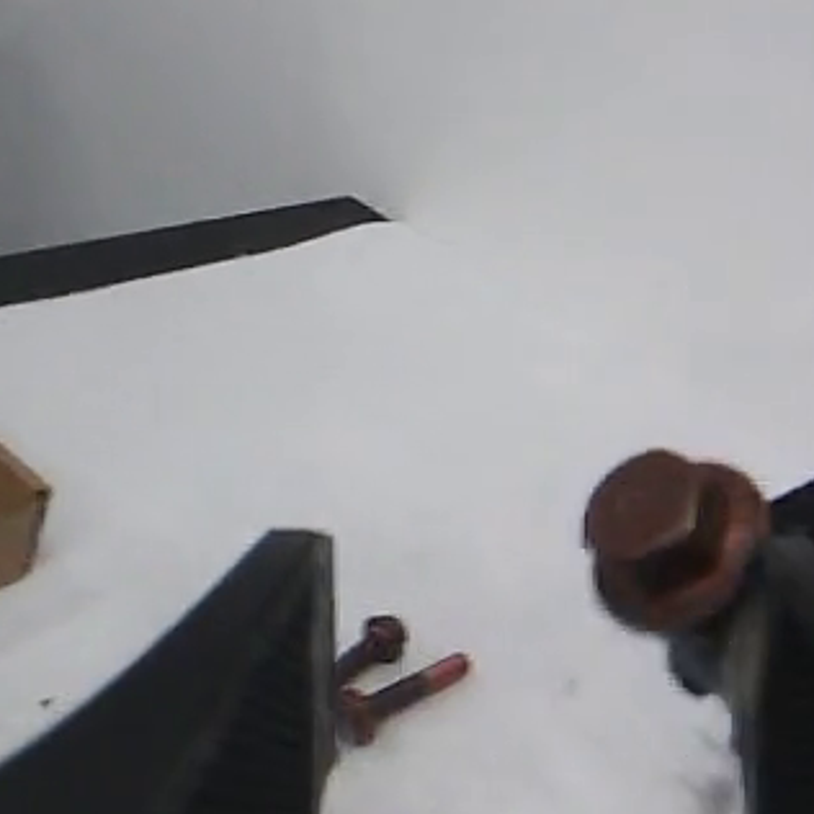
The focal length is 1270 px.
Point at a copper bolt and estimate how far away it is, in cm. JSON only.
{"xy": [673, 524], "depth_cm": 12.5}
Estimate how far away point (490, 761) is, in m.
0.48
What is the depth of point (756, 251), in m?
0.76
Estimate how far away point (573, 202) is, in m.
0.83
